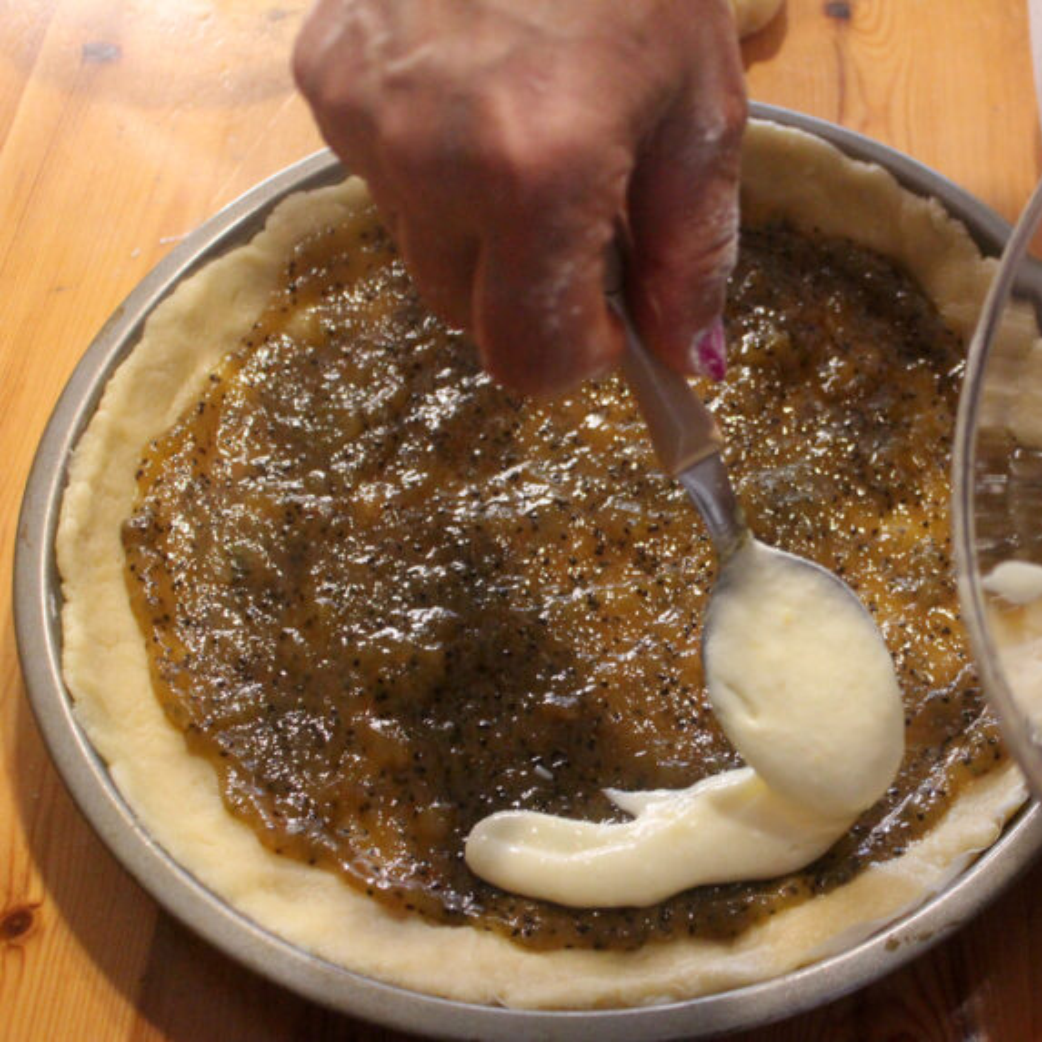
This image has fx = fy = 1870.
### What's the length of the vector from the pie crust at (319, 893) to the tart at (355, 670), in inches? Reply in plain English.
Approximately 2.3 inches.

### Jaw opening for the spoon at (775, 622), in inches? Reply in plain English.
Approximately 1.5 inches.

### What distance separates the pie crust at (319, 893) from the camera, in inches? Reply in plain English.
Roughly 18.2 inches from the viewpoint.

